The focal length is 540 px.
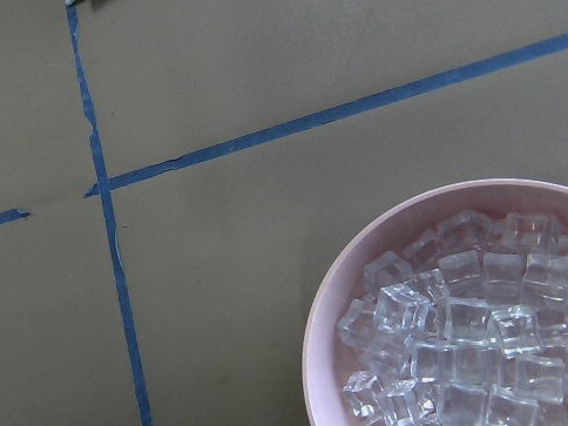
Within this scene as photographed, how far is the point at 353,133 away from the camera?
1.312 ft

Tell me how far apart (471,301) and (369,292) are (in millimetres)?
60

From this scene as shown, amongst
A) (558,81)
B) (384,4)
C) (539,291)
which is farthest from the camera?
(384,4)

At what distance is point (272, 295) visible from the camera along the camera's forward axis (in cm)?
40.3

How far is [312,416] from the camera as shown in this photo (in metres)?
0.293

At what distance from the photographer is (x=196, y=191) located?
42.4cm

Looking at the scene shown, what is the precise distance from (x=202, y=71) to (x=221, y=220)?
0.121 metres

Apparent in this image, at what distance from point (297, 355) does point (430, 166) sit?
165mm

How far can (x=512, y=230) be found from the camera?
1.038 feet

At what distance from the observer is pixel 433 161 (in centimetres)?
38.5

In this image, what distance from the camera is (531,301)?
0.312 meters

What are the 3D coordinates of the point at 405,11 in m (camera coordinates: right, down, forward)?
(0.088, -0.146, 0.399)

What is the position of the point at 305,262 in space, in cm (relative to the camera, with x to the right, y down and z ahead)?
(1.6, 3.6, 39.9)

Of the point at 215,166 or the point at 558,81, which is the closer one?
the point at 558,81

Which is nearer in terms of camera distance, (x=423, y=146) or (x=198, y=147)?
(x=423, y=146)

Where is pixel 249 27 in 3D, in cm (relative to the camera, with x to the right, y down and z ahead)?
(-2.7, -14.5, 42.6)

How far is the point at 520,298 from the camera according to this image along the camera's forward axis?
1.030ft

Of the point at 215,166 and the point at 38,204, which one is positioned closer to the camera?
the point at 215,166

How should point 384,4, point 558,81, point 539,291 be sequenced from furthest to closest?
point 384,4
point 558,81
point 539,291

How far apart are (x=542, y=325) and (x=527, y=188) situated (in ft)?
0.273

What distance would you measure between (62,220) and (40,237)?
0.026 meters

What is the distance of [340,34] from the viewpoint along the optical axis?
0.409m

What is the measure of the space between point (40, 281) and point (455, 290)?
333mm
